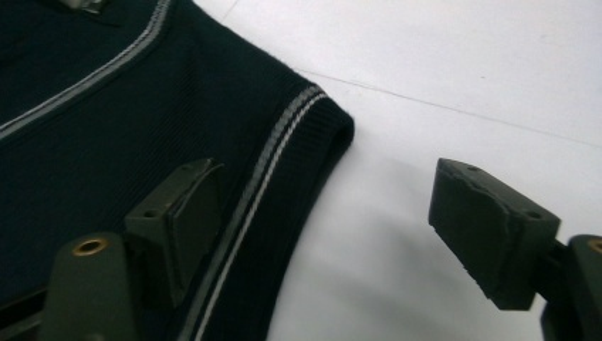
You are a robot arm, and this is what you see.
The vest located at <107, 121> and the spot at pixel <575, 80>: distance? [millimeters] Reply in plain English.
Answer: ~215 millimetres
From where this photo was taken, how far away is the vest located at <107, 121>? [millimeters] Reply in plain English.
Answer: Close to 135 millimetres.
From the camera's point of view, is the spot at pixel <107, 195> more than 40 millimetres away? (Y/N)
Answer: Y.
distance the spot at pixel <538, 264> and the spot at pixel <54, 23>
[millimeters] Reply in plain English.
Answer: The distance is about 238 millimetres.
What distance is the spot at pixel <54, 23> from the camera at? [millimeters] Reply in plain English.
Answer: I'd say 170 millimetres.
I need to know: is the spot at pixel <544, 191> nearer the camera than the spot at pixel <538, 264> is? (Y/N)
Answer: N.
